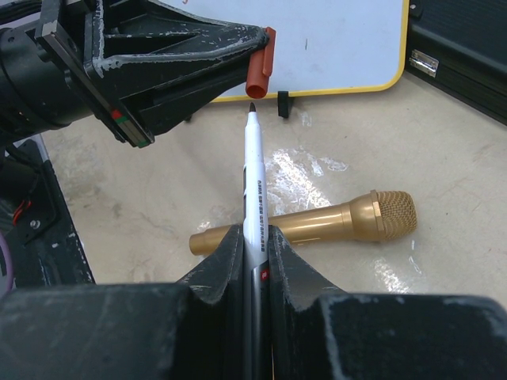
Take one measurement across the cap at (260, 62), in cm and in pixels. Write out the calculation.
Actual size ~ 1.2 cm
Endpoints: (250, 61), (272, 64)
Size in pixels = sqrt((272 - 250)**2 + (64 - 61)**2) = 22 px
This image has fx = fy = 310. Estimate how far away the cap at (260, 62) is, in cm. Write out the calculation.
Distance = focal length * actual size / size in pixels = 310 * 1.2 / 22 = 16.9 cm
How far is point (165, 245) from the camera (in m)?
0.39
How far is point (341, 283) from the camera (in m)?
0.31
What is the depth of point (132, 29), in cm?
17.7
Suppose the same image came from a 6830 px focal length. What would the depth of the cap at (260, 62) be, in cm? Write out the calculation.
Distance = focal length * actual size / size in pixels = 6830 * 1.2 / 22 = 372.5 cm
